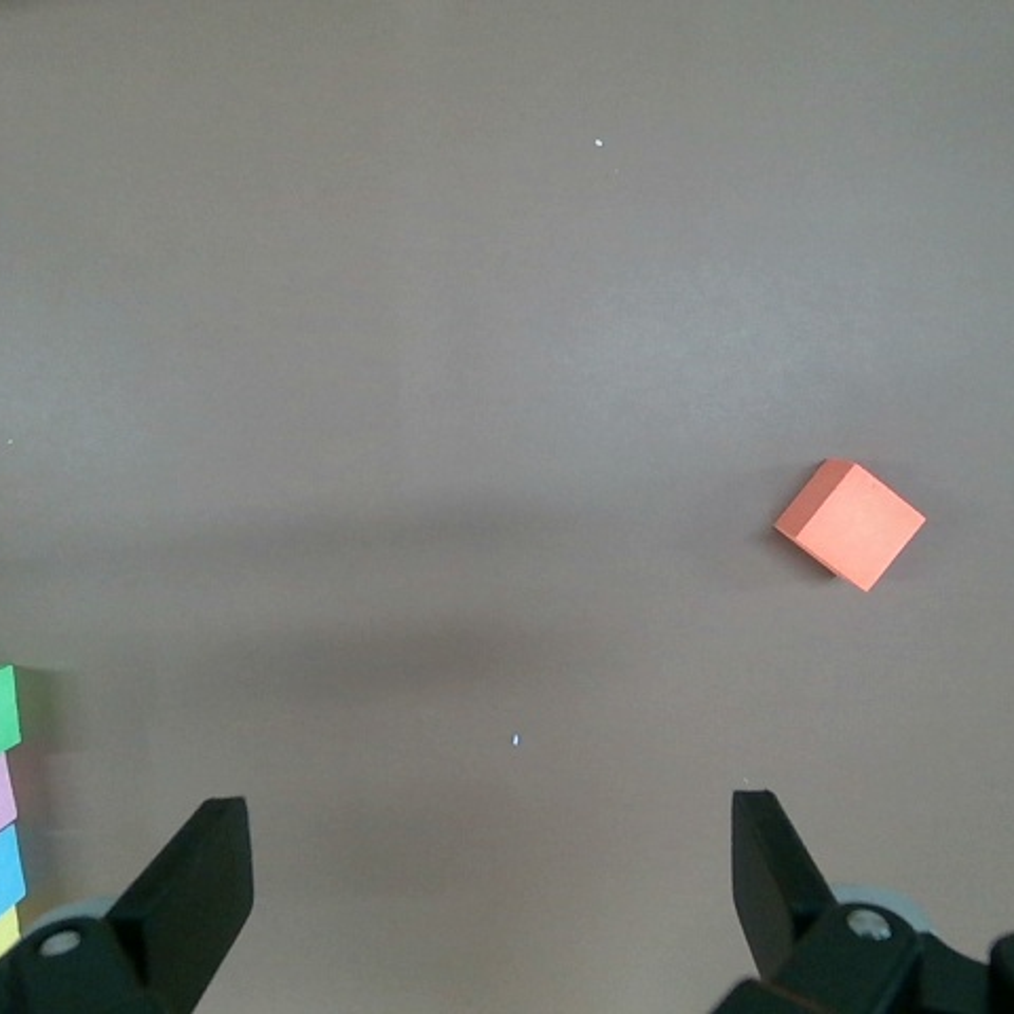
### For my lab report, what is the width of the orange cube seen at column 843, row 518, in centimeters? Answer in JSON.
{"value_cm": 7.5}

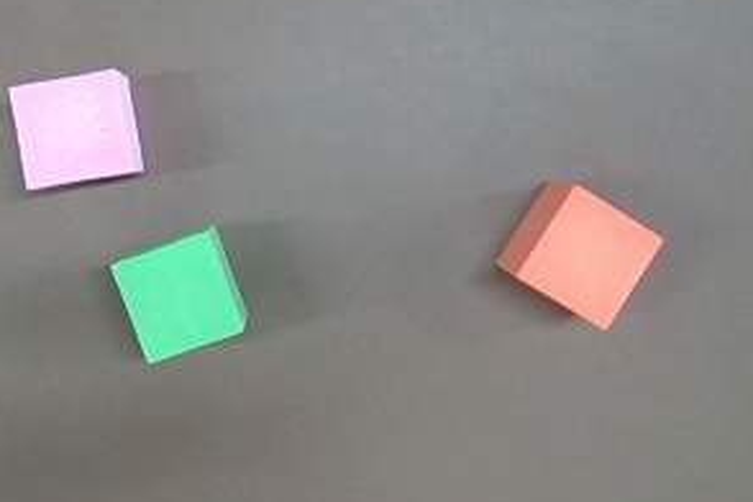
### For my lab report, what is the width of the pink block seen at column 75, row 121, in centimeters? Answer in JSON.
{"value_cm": 6.6}

